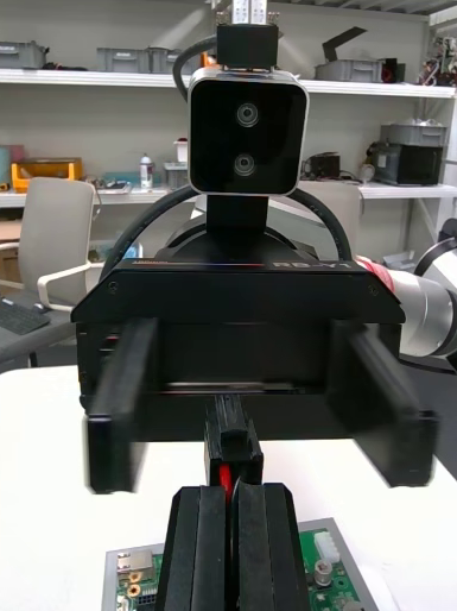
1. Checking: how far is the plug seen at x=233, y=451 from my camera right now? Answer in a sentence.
It's 4.6 inches away.
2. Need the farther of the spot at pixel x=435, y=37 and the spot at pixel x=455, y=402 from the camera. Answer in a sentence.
The spot at pixel x=435, y=37, it's more distant.
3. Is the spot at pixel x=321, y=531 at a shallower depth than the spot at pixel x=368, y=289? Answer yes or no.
No.
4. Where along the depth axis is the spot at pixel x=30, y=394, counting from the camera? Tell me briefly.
Roughly 34.3 inches from the viewpoint.
